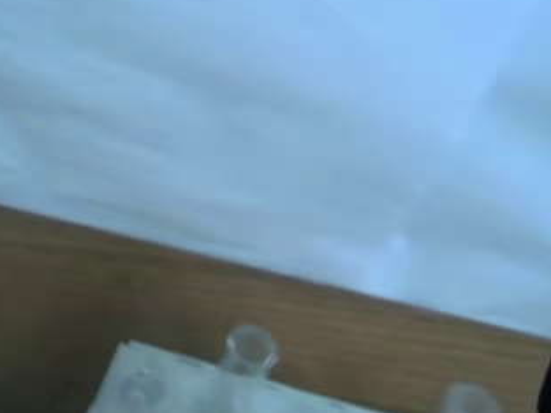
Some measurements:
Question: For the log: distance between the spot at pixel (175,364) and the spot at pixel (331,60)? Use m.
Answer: 0.168 m

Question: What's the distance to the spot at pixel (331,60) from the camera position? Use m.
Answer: 0.294 m

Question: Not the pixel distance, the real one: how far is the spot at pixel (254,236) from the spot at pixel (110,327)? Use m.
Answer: 0.108 m

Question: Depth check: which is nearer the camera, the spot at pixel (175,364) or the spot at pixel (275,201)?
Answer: The spot at pixel (175,364)

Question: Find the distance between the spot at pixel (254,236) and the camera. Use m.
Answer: 0.383 m

